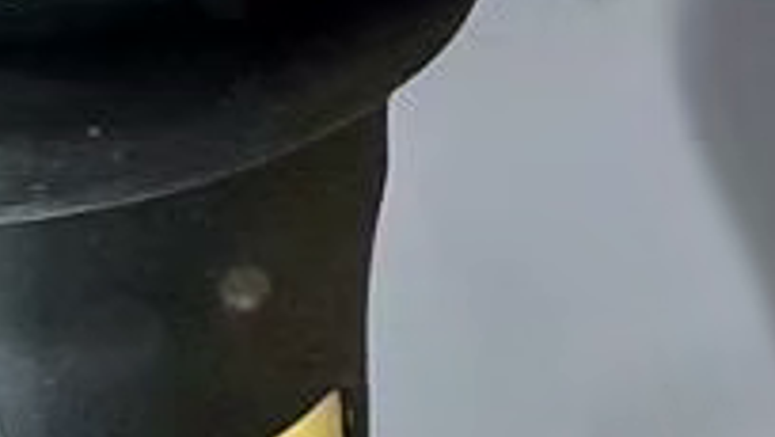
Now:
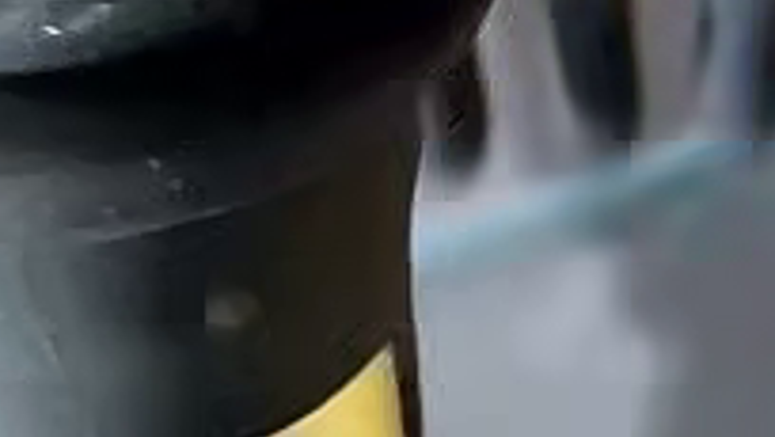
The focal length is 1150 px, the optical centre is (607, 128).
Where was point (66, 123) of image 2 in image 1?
on the gripper
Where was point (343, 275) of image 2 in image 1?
on the gripper
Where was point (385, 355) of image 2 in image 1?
on the gripper
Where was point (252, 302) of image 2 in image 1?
on the gripper
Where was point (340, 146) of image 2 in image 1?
on the gripper
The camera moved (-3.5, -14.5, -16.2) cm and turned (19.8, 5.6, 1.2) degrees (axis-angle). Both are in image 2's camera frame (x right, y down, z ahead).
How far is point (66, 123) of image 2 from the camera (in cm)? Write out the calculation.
Same point in image 1: it moves with the camera, so can't triangulate
Depth by eye ≈ 6.1 cm
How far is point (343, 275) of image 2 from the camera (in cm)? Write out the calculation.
Same point in image 1: it moves with the camera, so can't triangulate
Depth by eye ≈ 7.9 cm
